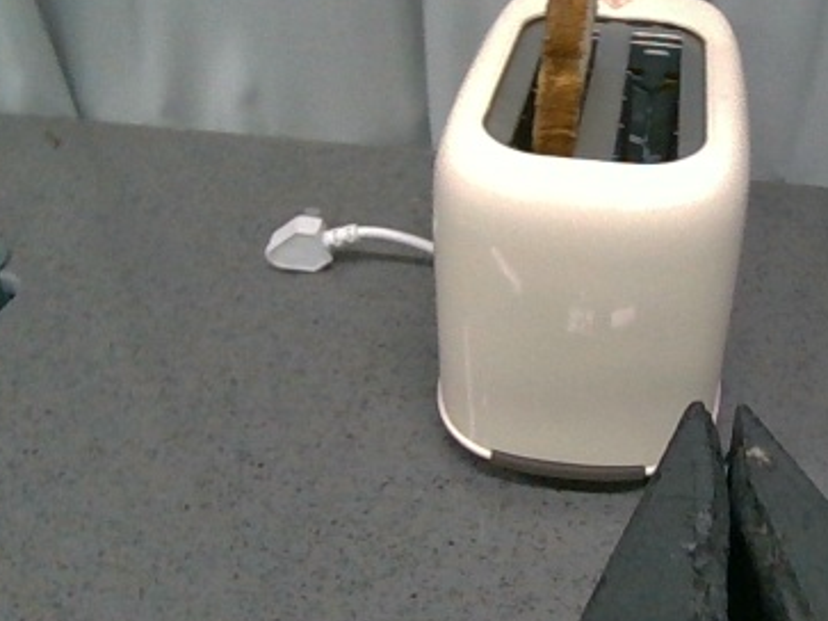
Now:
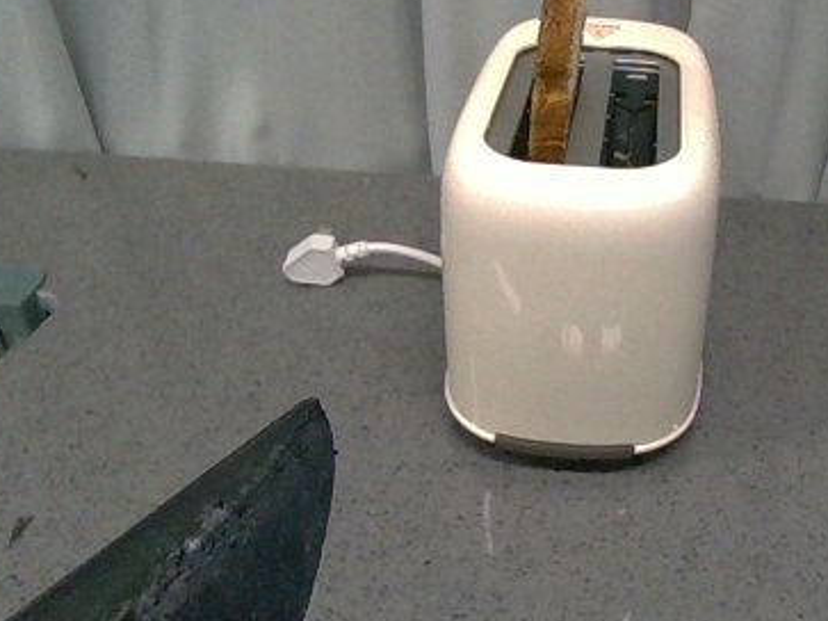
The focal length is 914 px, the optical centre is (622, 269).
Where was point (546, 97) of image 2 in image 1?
[554, 79]
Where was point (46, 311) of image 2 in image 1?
[9, 294]
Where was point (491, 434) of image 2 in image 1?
[487, 451]
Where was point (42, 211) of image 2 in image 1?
[11, 182]
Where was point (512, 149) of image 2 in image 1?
[514, 137]
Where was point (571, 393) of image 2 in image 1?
[576, 410]
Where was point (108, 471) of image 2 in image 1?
[64, 481]
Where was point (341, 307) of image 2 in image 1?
[328, 296]
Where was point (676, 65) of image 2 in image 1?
[700, 40]
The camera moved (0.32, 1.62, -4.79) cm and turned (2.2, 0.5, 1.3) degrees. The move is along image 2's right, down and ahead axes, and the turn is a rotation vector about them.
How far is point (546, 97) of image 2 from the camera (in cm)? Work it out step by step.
Same point in image 1: (554, 79)
Lens distortion: small
Corrected for the turn = (554, 79) rotated by (-2.2, -0.5, -1.3) degrees = (543, 117)
Disparity in y = 117 − 97 = 20 px
Pixels from centre = 117 − 269 = -152 px
Depth = (focal length × move down − pixels from centre × move ahead) ÷ disparity = (914 × 1.62 − (-152) × (-4.79)) ÷ 20 = (1480.68 − 728.08) ÷ 20 = 752.6 ÷ 20 = 37.6 cm
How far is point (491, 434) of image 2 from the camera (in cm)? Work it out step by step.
Same point in image 1: (487, 451)
Lens distortion: small
Corrected for the turn = (487, 451) rotated by (-2.2, -0.5, -1.3) degrees = (482, 491)
Disparity in y = 491 − 434 = 57 px
Pixels from centre = 491 − 269 = 222 px
Depth = (focal length × move down − pixels from centre × move ahead) ÷ disparity = (914 × 1.62 − 222 × (-4.79)) ÷ 57 = (1480.68 − (-1063.38)) ÷ 57 = 2544.06 ÷ 57 = 44.6 cm
